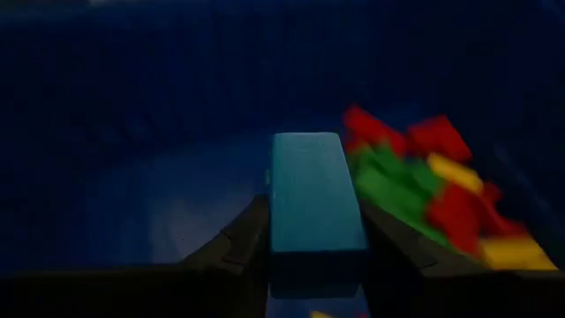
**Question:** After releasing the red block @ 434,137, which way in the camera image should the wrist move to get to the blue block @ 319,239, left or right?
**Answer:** left

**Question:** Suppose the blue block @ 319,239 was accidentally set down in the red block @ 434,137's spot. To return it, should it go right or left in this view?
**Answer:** left

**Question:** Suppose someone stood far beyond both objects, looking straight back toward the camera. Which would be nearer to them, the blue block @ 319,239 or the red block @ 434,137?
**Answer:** the red block

